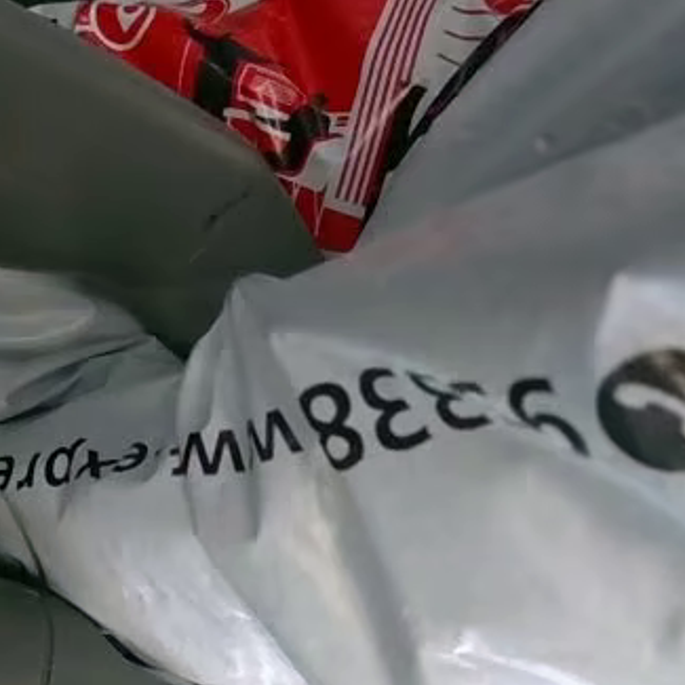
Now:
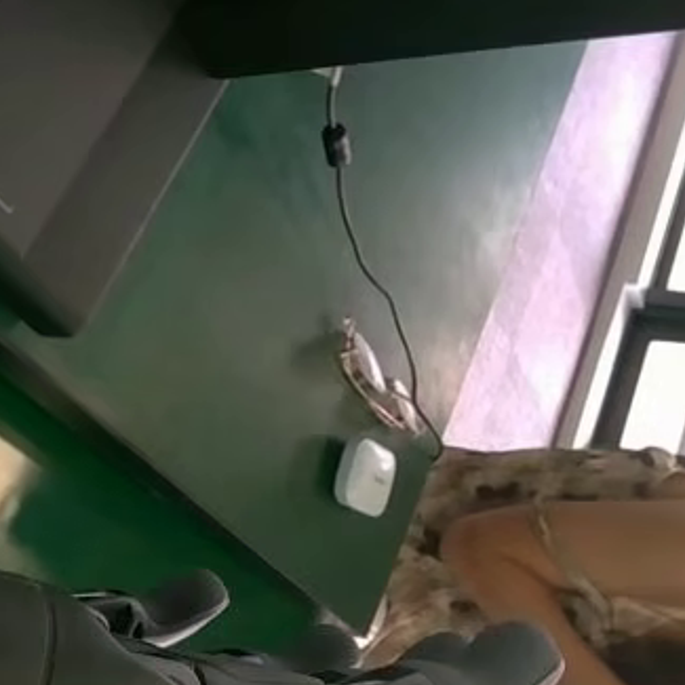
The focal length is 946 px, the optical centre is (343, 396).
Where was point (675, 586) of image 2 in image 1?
out of view
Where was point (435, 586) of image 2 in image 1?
out of view
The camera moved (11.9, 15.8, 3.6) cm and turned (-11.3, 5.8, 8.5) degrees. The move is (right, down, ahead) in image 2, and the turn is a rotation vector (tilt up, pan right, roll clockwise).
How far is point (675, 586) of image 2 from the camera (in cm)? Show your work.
In image 1: out of view, so can't triangulate
Estimated depth ≈ 90.9 cm
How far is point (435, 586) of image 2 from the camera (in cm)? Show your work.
In image 1: out of view, so can't triangulate
Estimated depth ≈ 100.9 cm
